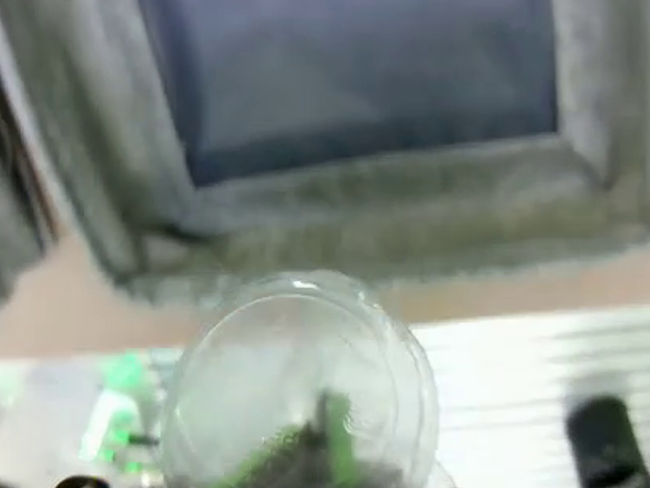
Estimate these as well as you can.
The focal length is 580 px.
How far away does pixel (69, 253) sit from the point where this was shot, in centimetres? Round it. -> 36 centimetres
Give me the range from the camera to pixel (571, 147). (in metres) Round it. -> 0.29 metres
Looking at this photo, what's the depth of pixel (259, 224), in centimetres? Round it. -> 33 centimetres
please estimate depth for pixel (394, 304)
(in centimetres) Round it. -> 37 centimetres
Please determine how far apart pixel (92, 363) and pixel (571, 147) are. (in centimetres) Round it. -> 53 centimetres
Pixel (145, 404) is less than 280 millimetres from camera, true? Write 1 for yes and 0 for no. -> 0
